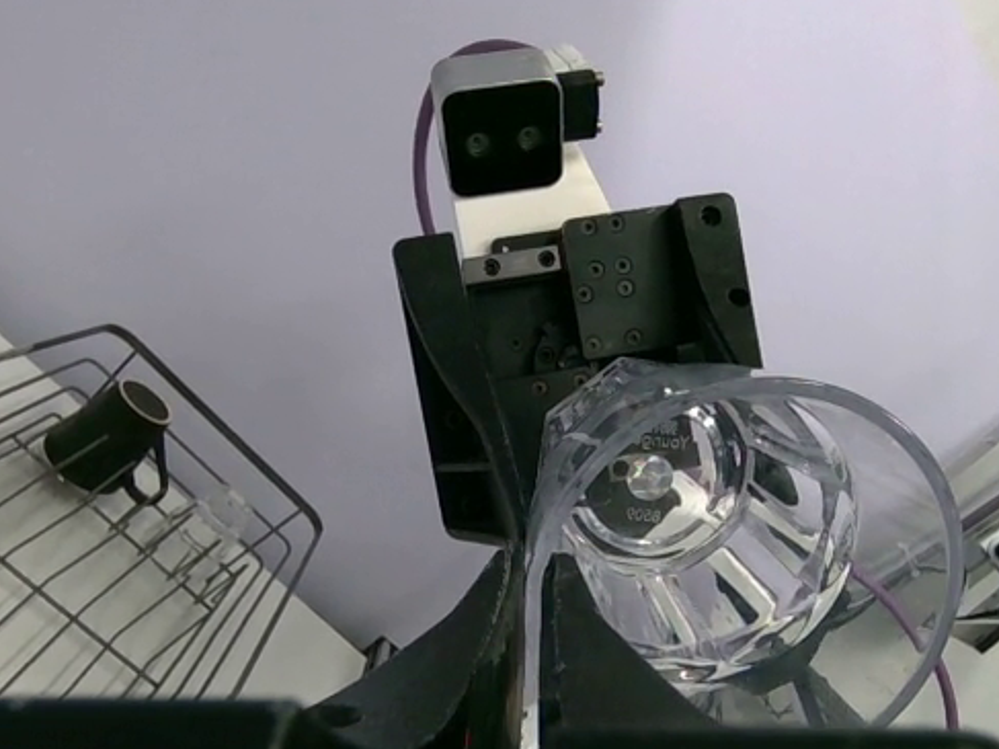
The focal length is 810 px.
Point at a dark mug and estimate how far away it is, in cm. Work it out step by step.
Pixel: (99, 446)
Edge pixels: (104, 490), (107, 387)
Size in pixels = sqrt((107 - 104)**2 + (490 - 387)**2) = 103 px
Physical size ~ 8.4 cm
Distance = focal length * physical size / size in pixels = 810 * 8.4 / 103 = 66.1 cm
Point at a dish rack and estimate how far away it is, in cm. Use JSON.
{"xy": [66, 589], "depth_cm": 59.3}
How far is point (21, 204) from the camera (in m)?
0.723
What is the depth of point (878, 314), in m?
0.841
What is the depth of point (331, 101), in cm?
71.5
